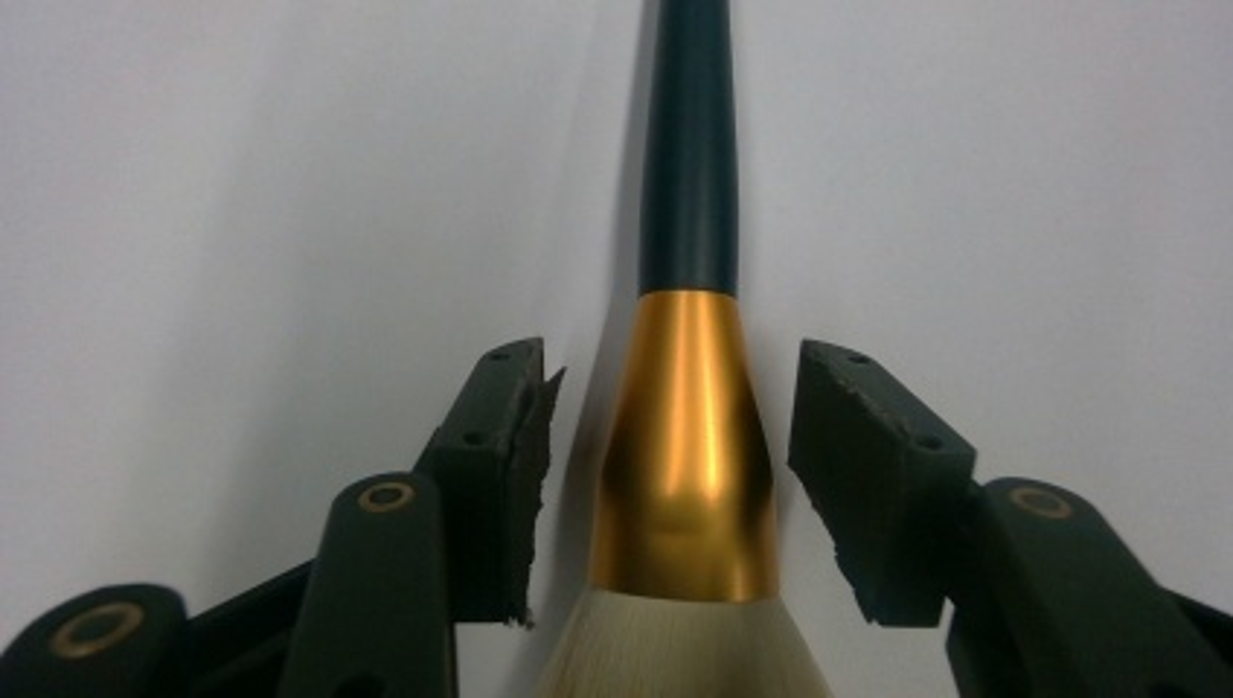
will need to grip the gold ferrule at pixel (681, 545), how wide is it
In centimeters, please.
To grasp the gold ferrule at pixel (681, 545), the gripper must open about 2.4 centimeters.
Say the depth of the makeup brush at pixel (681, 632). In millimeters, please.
From the viewpoint of this photo, the makeup brush at pixel (681, 632) is 76 millimeters away.
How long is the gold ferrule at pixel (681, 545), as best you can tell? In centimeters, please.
Along its longest axis, the gold ferrule at pixel (681, 545) measures 4.5 centimeters.
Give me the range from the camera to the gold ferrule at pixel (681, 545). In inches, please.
The distance from the camera to the gold ferrule at pixel (681, 545) is 3.6 inches.
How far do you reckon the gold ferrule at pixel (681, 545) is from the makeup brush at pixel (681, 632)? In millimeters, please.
The estimated distance from the makeup brush at pixel (681, 632) to the gold ferrule at pixel (681, 545) is 17 millimeters.
